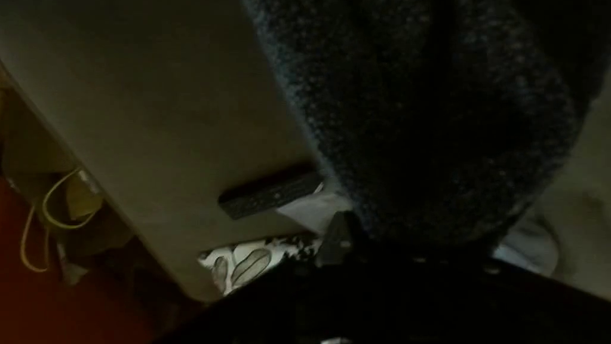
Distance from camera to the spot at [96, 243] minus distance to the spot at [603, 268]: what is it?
~244 mm

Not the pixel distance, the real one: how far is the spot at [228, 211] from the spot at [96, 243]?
~371 mm

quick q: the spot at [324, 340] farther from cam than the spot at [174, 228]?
no

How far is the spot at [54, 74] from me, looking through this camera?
~504 mm

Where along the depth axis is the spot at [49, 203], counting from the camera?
~734 mm

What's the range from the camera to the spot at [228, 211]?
~686 mm

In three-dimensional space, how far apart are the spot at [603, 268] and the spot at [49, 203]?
~870 mm

